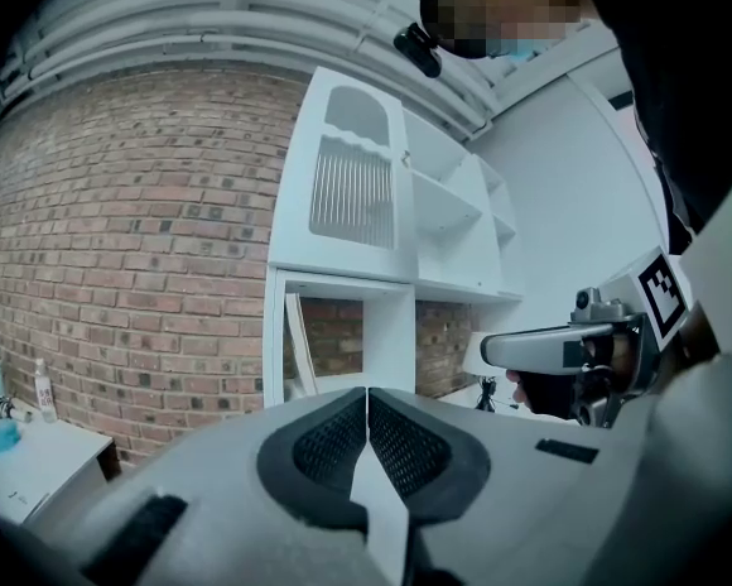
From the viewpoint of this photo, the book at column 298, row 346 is 29 cm away.
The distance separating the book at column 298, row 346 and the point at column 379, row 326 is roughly 26 cm.
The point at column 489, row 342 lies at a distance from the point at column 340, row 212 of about 32 cm.
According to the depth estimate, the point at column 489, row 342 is 13 cm from the camera.
